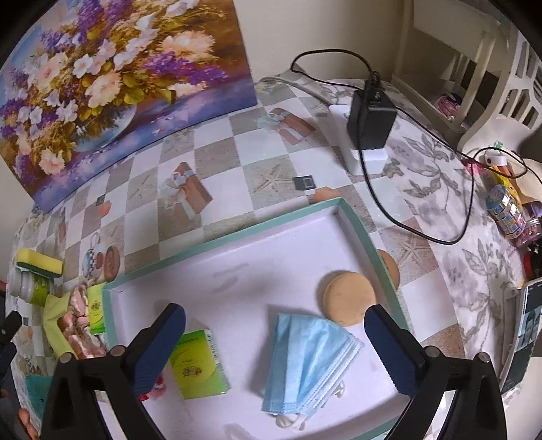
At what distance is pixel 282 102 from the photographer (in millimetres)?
336

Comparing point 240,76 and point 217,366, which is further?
point 240,76

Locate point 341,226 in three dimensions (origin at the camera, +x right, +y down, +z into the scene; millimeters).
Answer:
(74, 6, 220)

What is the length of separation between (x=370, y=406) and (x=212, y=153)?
1.198ft

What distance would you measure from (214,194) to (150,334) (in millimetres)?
205

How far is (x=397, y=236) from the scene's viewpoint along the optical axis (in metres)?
0.212

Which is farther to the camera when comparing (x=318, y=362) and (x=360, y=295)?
(x=360, y=295)

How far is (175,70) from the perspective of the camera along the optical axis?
0.845 ft

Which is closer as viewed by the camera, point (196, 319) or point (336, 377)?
point (336, 377)

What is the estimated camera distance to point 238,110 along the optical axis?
34.1 centimetres

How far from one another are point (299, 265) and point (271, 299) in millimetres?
43

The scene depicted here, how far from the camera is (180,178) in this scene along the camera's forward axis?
0.916ft

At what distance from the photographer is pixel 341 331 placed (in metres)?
0.154

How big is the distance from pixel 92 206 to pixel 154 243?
0.195 meters

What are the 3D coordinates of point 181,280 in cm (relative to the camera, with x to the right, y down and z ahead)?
(-9.7, 6.3, 21.2)

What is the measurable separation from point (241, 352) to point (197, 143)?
29.2 cm

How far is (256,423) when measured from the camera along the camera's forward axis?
0.138 meters

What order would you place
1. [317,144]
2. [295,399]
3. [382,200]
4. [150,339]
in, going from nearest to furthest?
[150,339], [295,399], [382,200], [317,144]

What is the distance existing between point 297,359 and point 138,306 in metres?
0.188

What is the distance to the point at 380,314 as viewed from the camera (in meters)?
0.085

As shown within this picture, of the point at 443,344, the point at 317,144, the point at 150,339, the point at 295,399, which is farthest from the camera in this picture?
the point at 317,144

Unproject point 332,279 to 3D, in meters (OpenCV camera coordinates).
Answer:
(0.060, 0.057, 0.197)

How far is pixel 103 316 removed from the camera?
0.566 ft
